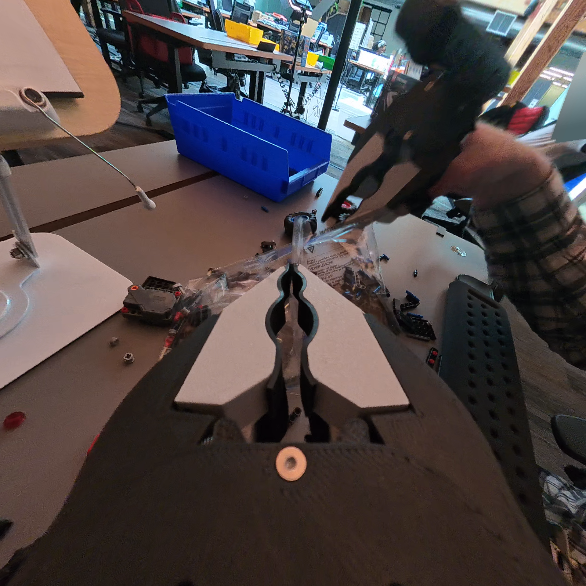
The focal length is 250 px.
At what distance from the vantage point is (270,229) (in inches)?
16.99

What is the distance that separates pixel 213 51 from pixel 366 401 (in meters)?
2.495

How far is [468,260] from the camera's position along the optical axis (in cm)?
52.9

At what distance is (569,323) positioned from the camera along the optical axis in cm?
29.7

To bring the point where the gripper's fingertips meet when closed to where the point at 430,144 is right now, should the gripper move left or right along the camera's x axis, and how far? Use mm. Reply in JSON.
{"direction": "right", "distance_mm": 122}

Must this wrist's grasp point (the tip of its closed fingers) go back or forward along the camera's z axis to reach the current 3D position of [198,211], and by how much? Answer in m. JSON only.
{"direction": "forward", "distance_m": 0.267}

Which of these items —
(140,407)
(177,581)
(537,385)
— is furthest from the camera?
(537,385)

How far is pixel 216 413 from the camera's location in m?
0.062

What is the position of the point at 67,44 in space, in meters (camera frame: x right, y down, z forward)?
(-0.167, -0.185, 0.183)

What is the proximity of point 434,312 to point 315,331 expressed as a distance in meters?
0.369

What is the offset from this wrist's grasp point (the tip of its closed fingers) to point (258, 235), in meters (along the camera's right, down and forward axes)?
(-0.058, -0.081, 0.259)

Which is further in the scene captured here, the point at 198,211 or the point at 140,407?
the point at 198,211

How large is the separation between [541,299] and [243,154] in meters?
0.508

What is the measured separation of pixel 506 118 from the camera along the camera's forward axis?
201.5cm

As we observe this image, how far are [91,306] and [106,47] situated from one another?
15.674 ft

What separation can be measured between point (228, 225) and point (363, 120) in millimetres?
1686

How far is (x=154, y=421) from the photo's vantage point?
6.0 cm

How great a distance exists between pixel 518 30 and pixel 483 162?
7403mm

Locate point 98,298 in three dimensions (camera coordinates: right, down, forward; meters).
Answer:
(-0.208, 0.006, 0.263)

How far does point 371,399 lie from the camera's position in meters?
0.065

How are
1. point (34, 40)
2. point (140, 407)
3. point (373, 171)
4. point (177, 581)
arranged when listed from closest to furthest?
1. point (177, 581)
2. point (140, 407)
3. point (34, 40)
4. point (373, 171)

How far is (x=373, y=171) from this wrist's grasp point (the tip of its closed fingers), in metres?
0.189

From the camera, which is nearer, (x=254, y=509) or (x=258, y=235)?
(x=254, y=509)

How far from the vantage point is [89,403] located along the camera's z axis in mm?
202

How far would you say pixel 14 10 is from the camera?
15.5 cm

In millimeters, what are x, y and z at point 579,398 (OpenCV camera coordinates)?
(1557, 575, 1338)

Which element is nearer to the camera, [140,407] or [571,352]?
[140,407]
